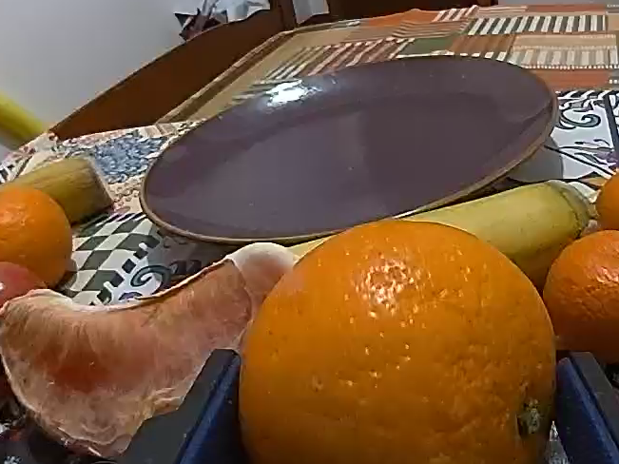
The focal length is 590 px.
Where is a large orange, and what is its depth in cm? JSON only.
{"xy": [396, 363], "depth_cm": 9.1}
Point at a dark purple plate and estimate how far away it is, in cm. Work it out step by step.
Location: (321, 153)
Edge pixels: (141, 199), (554, 96)
Apparent size = sqrt((554 - 141)**2 + (199 - 96)**2) = 426 px
Real size ~ 19.1 cm
Depth = focal length * real size / apparent size = 590 * 19.1 / 426 = 26.5 cm
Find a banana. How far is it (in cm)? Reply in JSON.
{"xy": [528, 222], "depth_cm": 16.8}
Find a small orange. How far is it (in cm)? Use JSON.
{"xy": [612, 291], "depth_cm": 14.0}
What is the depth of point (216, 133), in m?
0.32
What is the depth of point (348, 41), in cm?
125.8
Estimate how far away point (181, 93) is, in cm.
108.4
